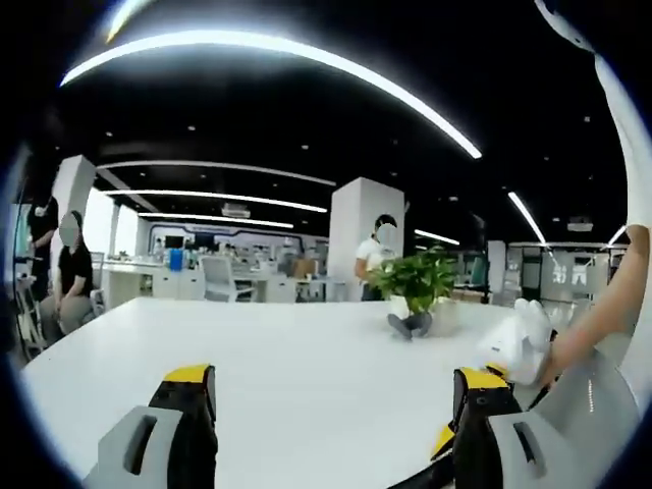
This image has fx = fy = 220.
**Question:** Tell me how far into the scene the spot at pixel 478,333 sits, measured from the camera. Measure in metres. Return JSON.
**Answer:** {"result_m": 0.68}

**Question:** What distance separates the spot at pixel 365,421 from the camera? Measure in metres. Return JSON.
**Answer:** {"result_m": 0.26}

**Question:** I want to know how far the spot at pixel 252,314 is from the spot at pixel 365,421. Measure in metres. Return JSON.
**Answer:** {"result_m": 0.73}

